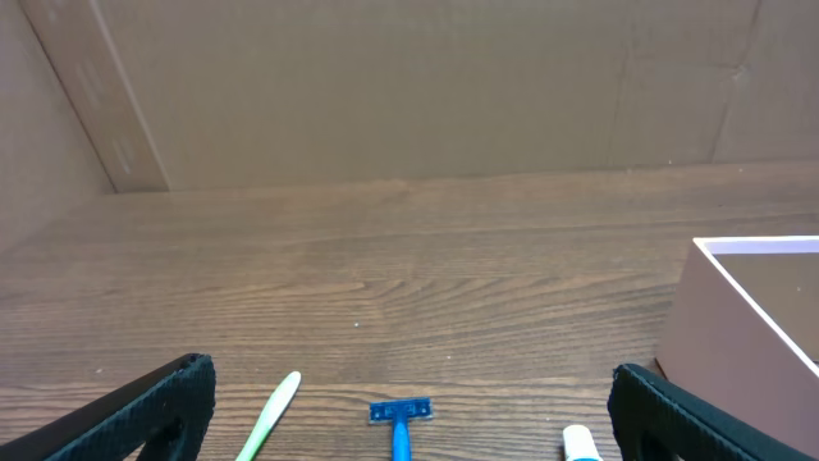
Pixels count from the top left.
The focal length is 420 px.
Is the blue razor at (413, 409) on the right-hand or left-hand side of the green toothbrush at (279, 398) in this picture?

Right

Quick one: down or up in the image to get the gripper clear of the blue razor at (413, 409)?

Up

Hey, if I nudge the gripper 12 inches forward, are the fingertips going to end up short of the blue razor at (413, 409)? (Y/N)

N

